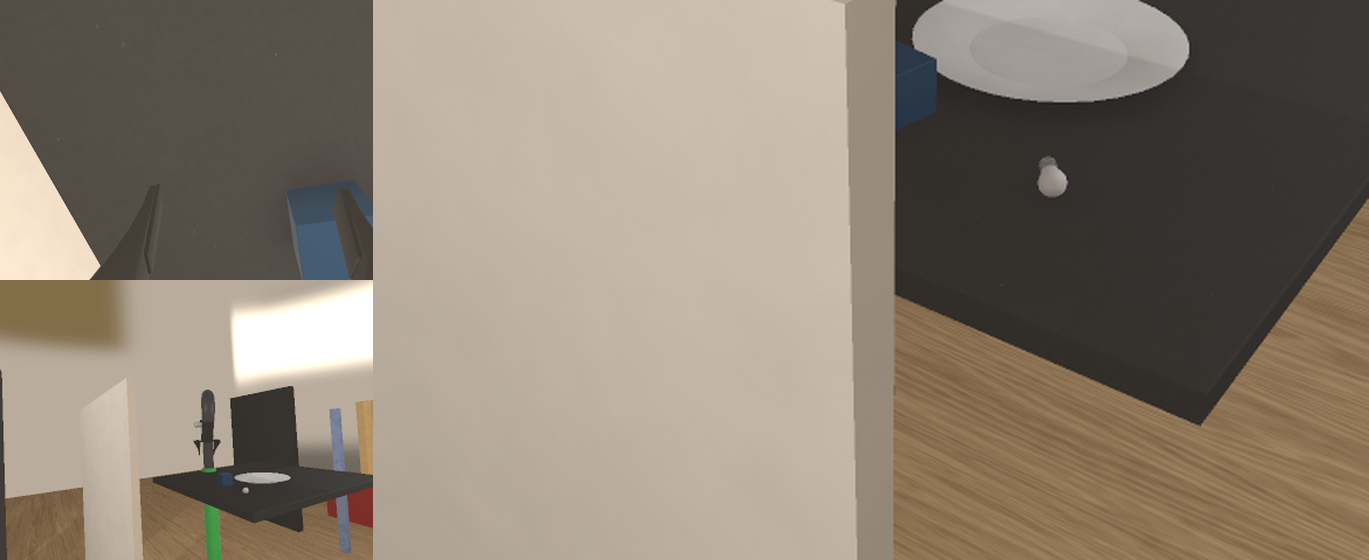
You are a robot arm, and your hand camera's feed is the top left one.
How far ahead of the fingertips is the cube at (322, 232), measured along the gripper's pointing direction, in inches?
It's 2.0in.

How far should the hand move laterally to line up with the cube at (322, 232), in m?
For the cube at (322, 232): 0.054m to the right.

